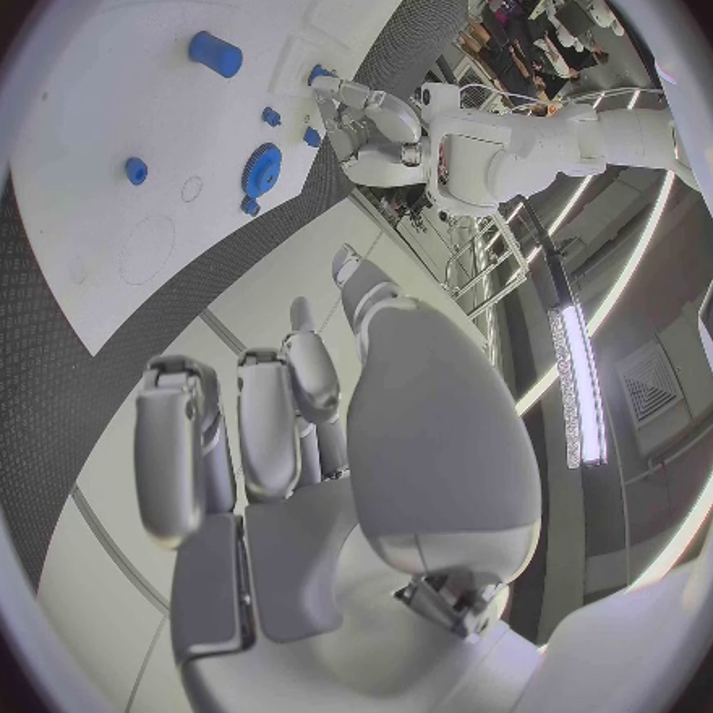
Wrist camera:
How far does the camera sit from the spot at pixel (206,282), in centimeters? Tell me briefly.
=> Looking through the camera, the spot at pixel (206,282) is about 28.6 centimeters away.
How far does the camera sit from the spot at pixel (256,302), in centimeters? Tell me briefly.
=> Looking through the camera, the spot at pixel (256,302) is about 107.1 centimeters away.
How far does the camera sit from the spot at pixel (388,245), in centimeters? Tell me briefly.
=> Looking through the camera, the spot at pixel (388,245) is about 127.1 centimeters away.
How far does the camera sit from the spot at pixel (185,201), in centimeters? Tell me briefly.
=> Looking through the camera, the spot at pixel (185,201) is about 15.1 centimeters away.
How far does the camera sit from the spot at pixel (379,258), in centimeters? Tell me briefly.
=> Looking through the camera, the spot at pixel (379,258) is about 128.3 centimeters away.
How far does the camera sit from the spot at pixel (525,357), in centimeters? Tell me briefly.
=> Looking through the camera, the spot at pixel (525,357) is about 220.1 centimeters away.
